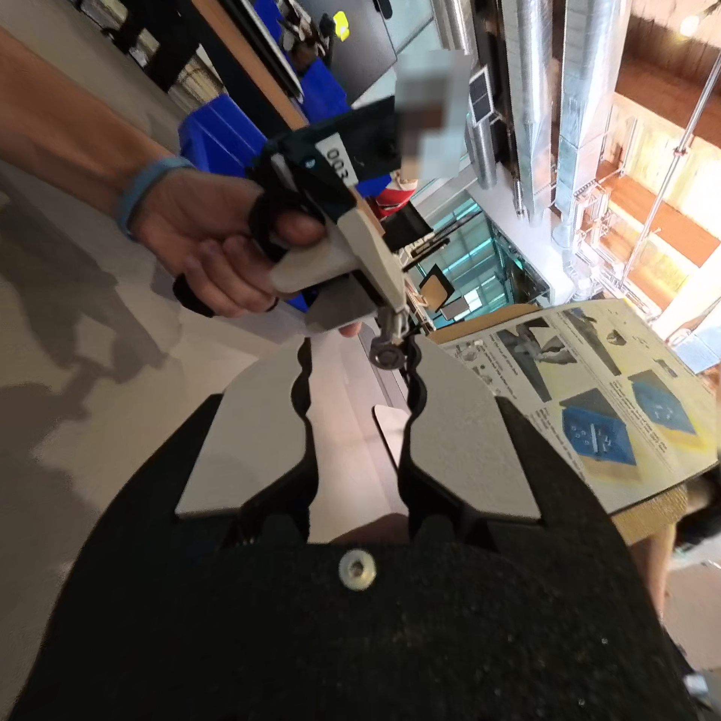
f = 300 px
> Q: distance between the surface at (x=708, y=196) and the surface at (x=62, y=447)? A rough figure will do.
471 centimetres.
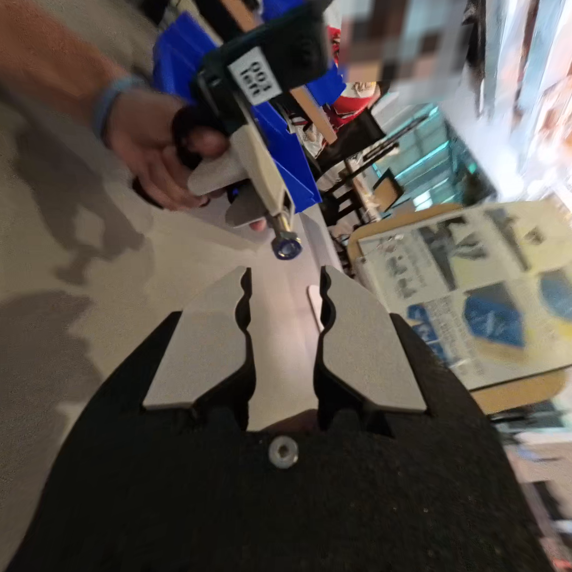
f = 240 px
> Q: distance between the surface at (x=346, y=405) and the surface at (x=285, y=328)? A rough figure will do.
32 centimetres.
